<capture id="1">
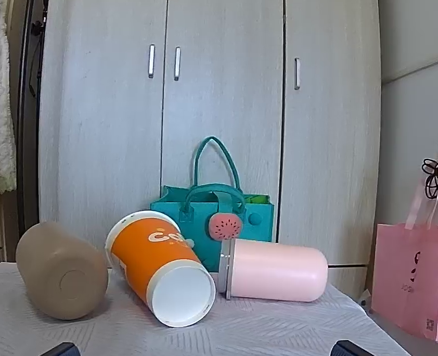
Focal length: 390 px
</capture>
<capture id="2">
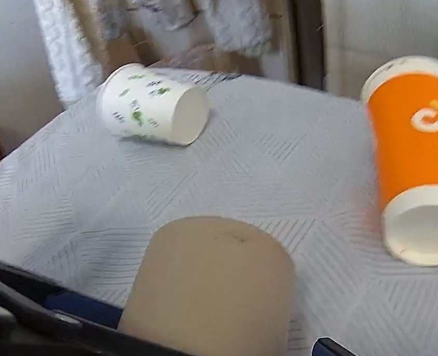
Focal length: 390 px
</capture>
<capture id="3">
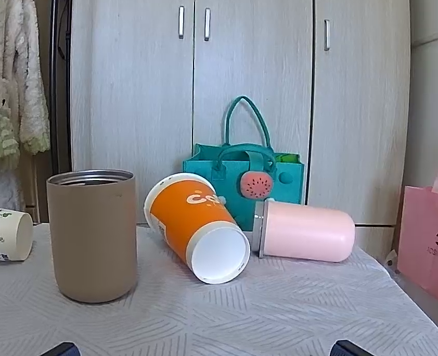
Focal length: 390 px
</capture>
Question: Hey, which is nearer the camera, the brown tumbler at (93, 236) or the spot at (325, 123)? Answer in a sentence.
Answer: The brown tumbler at (93, 236) is closer to the camera.

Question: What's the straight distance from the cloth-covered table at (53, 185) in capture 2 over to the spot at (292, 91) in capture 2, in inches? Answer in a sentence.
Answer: I get 9.8 in.

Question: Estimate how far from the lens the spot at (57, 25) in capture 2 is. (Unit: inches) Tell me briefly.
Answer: 32.9 in.

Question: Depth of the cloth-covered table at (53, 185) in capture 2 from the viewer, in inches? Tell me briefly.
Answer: Close to 13.1 in.

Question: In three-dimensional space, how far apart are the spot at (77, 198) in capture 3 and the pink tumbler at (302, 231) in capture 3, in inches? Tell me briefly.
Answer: Looks like 9.3 in.

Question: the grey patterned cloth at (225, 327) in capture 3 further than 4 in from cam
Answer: yes

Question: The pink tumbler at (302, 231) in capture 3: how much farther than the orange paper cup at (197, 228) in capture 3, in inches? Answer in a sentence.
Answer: The pink tumbler at (302, 231) in capture 3 sits 2.3 in further back.

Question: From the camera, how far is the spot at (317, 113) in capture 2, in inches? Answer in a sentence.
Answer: The depth is 13.8 in.

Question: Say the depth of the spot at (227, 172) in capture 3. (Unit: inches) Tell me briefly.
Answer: Somewhere near 36.1 in.

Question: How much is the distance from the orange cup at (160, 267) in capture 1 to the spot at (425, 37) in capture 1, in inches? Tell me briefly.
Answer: 41.5 in or so.

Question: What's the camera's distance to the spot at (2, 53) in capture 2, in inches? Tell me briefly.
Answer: Around 47.2 in.

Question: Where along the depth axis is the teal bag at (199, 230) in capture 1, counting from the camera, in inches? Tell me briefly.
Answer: Roughly 35.2 in from the viewpoint.

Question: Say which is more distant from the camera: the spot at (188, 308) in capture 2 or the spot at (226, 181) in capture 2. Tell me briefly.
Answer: The spot at (226, 181) in capture 2, by depth.

